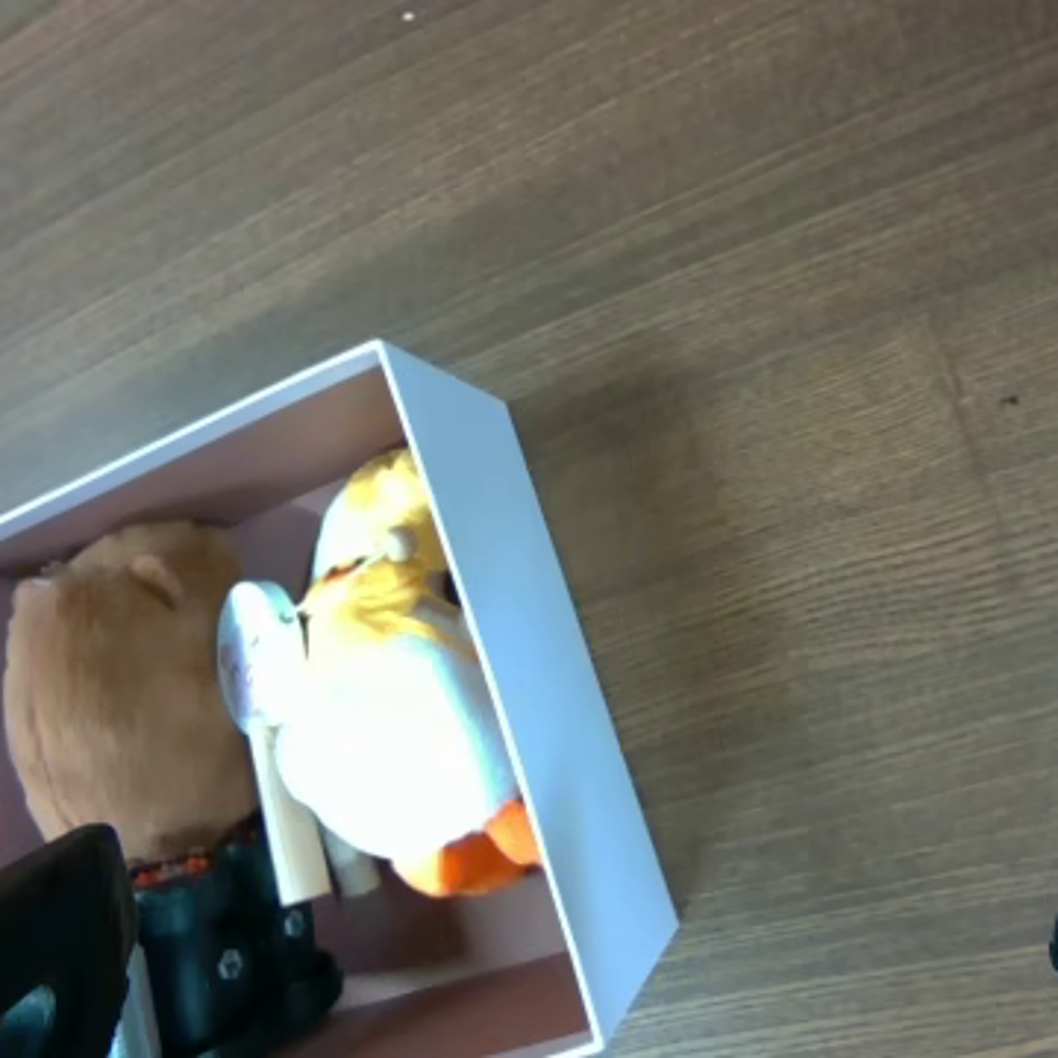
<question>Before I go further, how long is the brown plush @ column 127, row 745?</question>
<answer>Roughly 10.4 cm at its longest.</answer>
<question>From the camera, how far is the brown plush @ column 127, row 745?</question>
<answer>28.5 cm.</answer>
